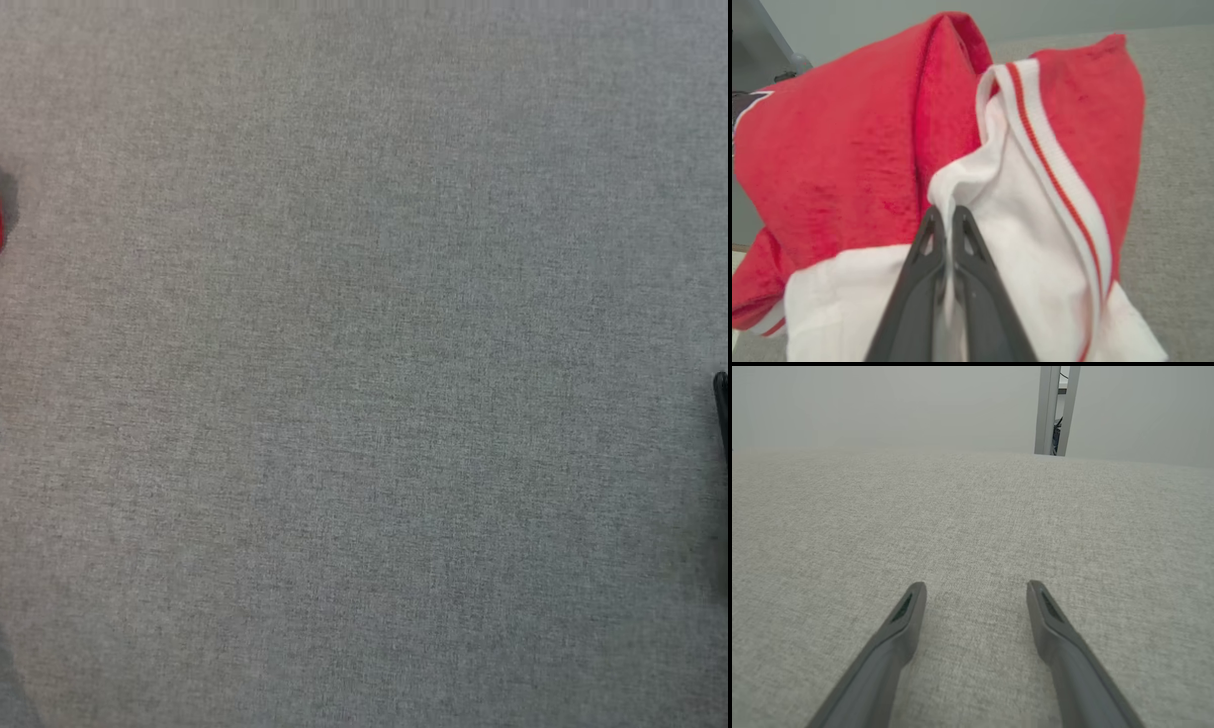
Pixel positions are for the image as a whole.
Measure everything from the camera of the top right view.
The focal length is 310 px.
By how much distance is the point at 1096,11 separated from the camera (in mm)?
490

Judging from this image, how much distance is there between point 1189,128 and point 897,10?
1.596 feet

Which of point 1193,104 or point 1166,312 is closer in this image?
point 1166,312

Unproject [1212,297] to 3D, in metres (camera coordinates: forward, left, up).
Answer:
(0.136, -0.106, -0.052)

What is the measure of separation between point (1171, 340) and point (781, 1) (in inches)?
27.15

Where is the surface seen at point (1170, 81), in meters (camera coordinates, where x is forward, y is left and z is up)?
(0.231, -0.145, 0.074)

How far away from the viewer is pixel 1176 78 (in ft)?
0.762

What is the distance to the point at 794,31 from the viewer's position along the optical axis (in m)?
0.564

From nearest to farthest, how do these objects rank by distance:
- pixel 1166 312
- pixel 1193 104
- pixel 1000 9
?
pixel 1166 312, pixel 1193 104, pixel 1000 9

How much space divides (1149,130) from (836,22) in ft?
1.825

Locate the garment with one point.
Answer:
(850,153)

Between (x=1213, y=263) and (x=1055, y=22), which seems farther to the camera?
(x=1055, y=22)

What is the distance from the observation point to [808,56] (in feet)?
1.987

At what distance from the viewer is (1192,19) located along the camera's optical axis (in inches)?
18.98

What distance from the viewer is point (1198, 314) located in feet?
0.434

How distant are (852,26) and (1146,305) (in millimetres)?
606

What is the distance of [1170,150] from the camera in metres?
0.188

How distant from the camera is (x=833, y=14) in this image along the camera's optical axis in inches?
20.88
